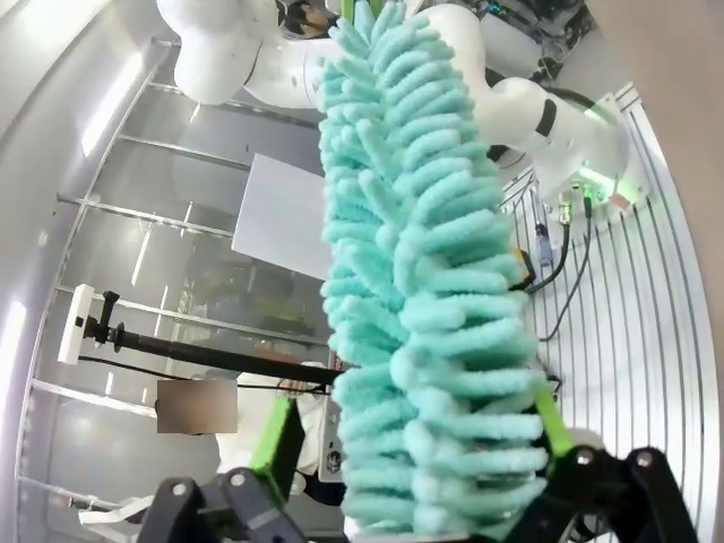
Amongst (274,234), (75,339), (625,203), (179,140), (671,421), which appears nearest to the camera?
(75,339)

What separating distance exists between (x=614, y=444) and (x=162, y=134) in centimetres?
308.6

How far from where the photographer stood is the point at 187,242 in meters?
2.529

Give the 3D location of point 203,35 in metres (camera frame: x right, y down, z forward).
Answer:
(-0.191, -0.311, 0.427)

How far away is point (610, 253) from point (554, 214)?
0.163 m

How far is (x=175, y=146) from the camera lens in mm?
2660

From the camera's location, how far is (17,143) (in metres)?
1.595

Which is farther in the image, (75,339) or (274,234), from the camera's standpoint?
(274,234)

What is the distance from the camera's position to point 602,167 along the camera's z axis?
0.521 m

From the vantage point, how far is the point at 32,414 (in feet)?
5.758

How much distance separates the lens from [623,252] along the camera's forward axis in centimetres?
53.5

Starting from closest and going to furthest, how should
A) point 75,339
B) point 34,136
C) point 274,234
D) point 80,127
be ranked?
point 75,339
point 274,234
point 34,136
point 80,127

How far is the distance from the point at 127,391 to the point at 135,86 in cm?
222.7

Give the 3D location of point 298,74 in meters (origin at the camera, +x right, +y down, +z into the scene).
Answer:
(-0.076, -0.277, 0.494)

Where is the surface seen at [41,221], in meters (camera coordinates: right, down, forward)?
(-1.937, -0.388, 2.002)

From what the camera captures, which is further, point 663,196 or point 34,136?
point 34,136

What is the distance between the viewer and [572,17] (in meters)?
1.216

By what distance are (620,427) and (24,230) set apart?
108.25 inches

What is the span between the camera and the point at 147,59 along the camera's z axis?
2579 mm

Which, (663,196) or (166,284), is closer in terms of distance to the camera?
(663,196)

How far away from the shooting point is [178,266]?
8.060 feet

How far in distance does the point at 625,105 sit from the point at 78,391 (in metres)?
2.623

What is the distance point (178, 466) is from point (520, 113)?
2372 millimetres
